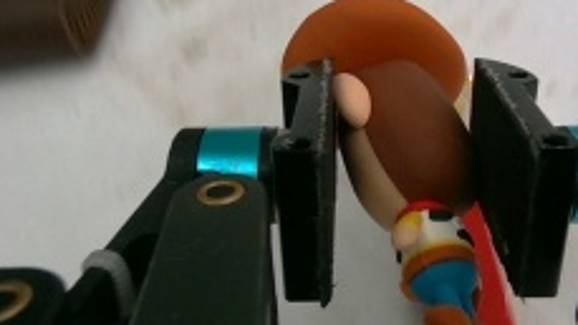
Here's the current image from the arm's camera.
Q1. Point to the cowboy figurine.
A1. (412, 175)

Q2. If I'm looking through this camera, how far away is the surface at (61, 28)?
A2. approx. 184 millimeters

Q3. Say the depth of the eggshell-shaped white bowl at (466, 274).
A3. not in view

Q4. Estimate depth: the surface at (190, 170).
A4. approx. 89 millimeters

